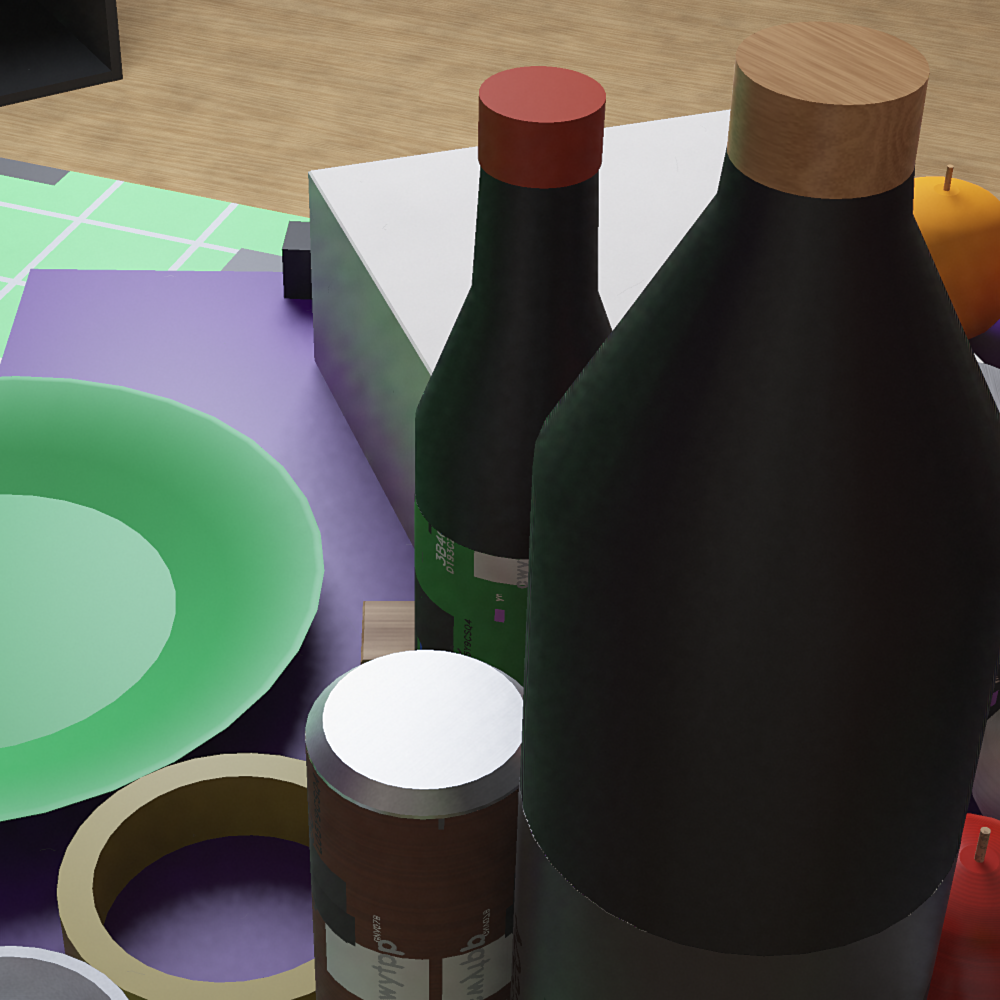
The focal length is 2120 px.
<question>what is distance of pixel (686, 608) to the camera</question>
<answer>Pixel (686, 608) sits 0.345 m from the camera.</answer>
<question>what is distance of the bottle @ (765, 578) to the camera</question>
<answer>The bottle @ (765, 578) sits 0.340 m from the camera.</answer>
<question>what is distance of pixel (766, 151) to the camera</question>
<answer>Pixel (766, 151) sits 0.327 m from the camera.</answer>
<question>what is distance of pixel (967, 171) to the camera</question>
<answer>Pixel (967, 171) sits 2.256 m from the camera.</answer>
<question>what is distance of pixel (304, 530) to the camera</question>
<answer>Pixel (304, 530) sits 0.706 m from the camera.</answer>
<question>what is distance of pixel (423, 736) to the camera</question>
<answer>Pixel (423, 736) sits 0.462 m from the camera.</answer>
<question>Does pixel (785, 602) appear closer to the camera than pixel (233, 207) in this picture?</question>
<answer>yes</answer>
<question>Pixel (785, 602) to the bottle @ (765, 578), how far?</question>
<answer>A straight line from pixel (785, 602) to the bottle @ (765, 578) would be 0.005 m long.</answer>
